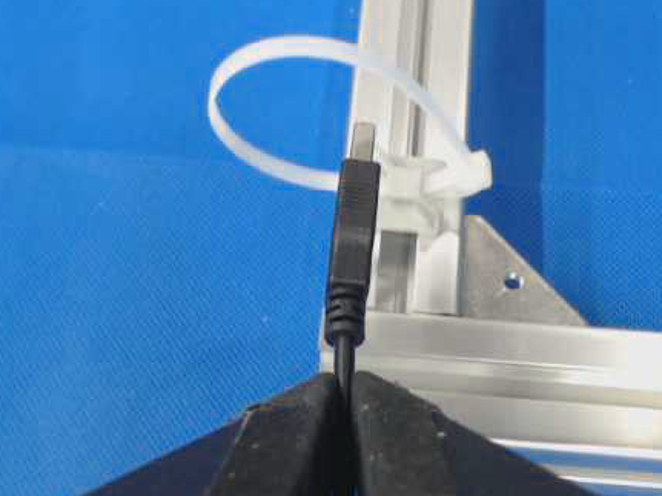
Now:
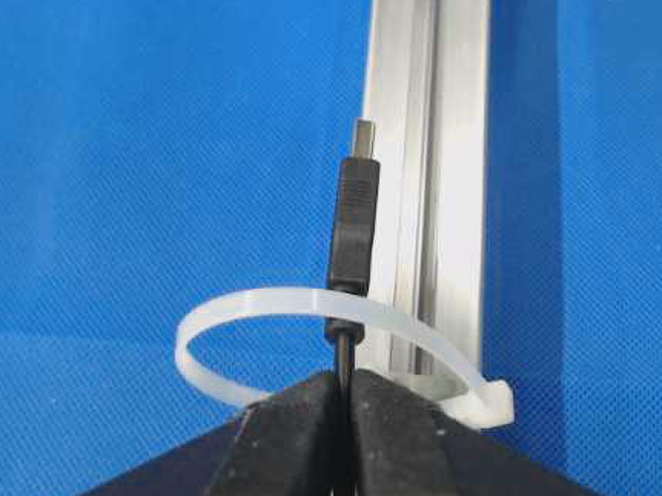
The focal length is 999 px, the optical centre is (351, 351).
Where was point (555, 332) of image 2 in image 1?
[536, 148]
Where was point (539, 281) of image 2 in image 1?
[523, 106]
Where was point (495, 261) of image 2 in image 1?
[483, 89]
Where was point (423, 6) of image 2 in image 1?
out of view
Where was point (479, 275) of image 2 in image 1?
[464, 79]
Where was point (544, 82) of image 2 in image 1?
out of view
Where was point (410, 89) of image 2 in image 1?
out of view
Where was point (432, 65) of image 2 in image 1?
out of view
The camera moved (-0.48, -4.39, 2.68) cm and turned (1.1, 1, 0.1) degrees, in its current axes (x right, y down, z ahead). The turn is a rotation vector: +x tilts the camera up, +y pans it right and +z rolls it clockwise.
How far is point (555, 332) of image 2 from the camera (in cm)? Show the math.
In image 1: (536, 148)
Lens distortion: small
With the camera's turn undone = (536, 148) rotated by (-1.1, -1, -0.1) degrees = (517, 168)
Disparity in y = 168 - 332 = -164 px
Pixels from centre = 168 - 351 = -183 px
Depth = (focal length * move down - pixels from centre * move ahead) / disparity = (999 * (-4.39) - (-183) * 2.68) / (-164) = (-4385.61 - (-490.44)) / (-164) = -3895.17 / (-164) = 23.8 cm
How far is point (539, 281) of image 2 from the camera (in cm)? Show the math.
In image 1: (523, 106)
Lens distortion: small
With the camera's turn undone = (523, 106) rotated by (-1.1, -1, -0.1) degrees = (504, 127)
Disparity in y = 127 - 281 = -154 px
Pixels from centre = 127 - 351 = -224 px
Depth = (focal length * move down - pixels from centre * move ahead) / disparity = (999 * (-4.39) - (-224) * 2.68) / (-154) = (-4385.61 - (-600.32)) / (-154) = -3785.29 / (-154) = 24.6 cm
